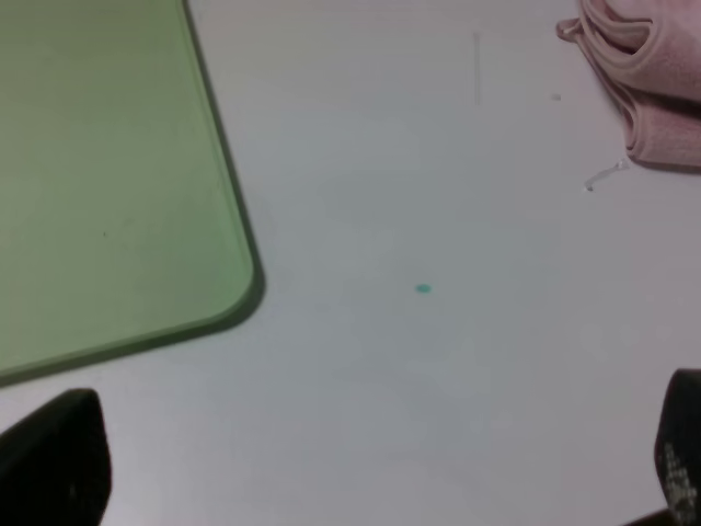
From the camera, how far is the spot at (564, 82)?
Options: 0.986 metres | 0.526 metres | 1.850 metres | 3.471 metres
0.526 metres
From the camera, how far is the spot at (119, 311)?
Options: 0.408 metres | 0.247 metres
0.408 metres
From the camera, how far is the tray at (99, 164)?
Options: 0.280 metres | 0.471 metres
0.471 metres
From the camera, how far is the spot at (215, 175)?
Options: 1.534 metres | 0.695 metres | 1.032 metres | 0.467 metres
0.467 metres
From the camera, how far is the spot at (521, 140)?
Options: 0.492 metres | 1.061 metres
0.492 metres
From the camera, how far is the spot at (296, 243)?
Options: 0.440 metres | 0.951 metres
0.440 metres
